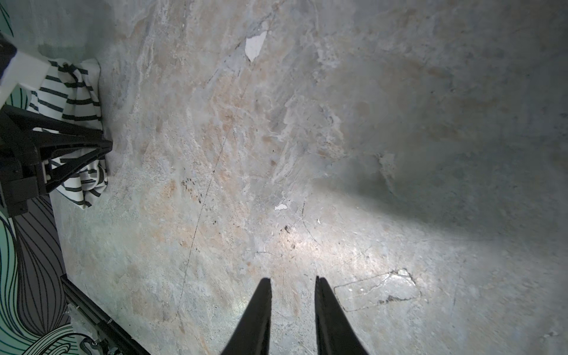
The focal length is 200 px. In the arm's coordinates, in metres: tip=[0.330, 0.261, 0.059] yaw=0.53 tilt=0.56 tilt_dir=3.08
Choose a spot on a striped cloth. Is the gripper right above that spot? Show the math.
Striped cloth: at (66, 99)
Spot straight below the gripper: (323, 241)
Offset right in the picture ≈ -0.326 m
Offset up in the picture ≈ 0.112 m
Picture right, in the arm's axes = (cos(yaw), sin(yaw)) = (cos(0.53), sin(0.53)) = (0.863, 0.506)
Picture up, in the arm's axes = (-sin(yaw), cos(yaw)) = (-0.506, 0.863)
Move = offset right · picture right + offset up · picture up = -0.326 · (0.863, 0.506) + 0.112 · (-0.506, 0.863) = (-0.338, -0.068) m
Target = tip + move = (0.330, 0.261) + (-0.338, -0.068) = (-0.008, 0.193) m
Length of the move = √((-0.338)² + (-0.068)²) = 0.345 m
Lined up (within 0.02 m)? 0.345 ≥ 0.02, so no
